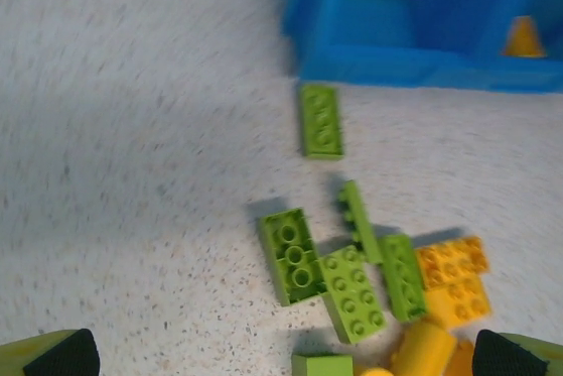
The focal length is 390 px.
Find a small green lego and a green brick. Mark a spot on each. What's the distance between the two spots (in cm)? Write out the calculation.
Small green lego: pixel (318, 374), depth ≈ 24.5 cm
Green brick: pixel (353, 304), depth ≈ 27.5 cm
Difference across the image ≈ 4.5 cm
Depth difference = 27.5 − 24.5 = 3.0 cm
Straight-line distance = √(difference across the image² + depth difference²) = √(4.5² + 3.0²) = 5.4 cm
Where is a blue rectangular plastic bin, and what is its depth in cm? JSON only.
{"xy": [439, 32], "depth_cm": 35.0}
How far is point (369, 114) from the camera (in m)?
0.350
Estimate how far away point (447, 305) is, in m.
0.299
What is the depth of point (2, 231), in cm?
24.6
